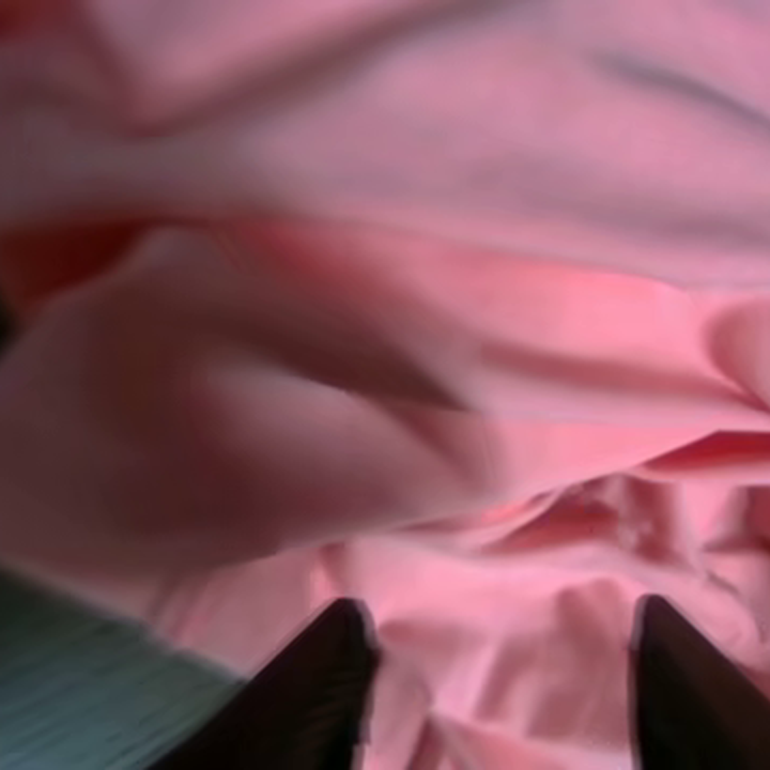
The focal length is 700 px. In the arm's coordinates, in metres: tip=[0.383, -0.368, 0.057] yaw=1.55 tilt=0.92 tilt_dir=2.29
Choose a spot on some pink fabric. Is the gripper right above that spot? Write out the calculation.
Pink fabric: at (559, 306)
Where the gripper would land: (293, 582)
Offset right in the image ~ 0.033 m
Offset up in the image ~ 0.053 m
Image right, in the arm's axes = (cos(yaw), sin(yaw)) = (cos(1.55), sin(1.55)) = (0.021, 1.000)
Image up, in the arm's axes = (-sin(yaw), cos(yaw)) = (-1.000, 0.021)
Move = offset right * image right + offset up * image up = 0.033 * (0.021, 1.000) + 0.053 * (-1.000, 0.021) = (-0.052, 0.034) m
Goal = tip + move = (0.383, -0.368) + (-0.052, 0.034) = (0.331, -0.334) m
Length of the move = sqrt((-0.052)**2 + 0.034**2) = 0.062 m
Lined up (within 0.02 m)? 0.062 >= 0.02, so no
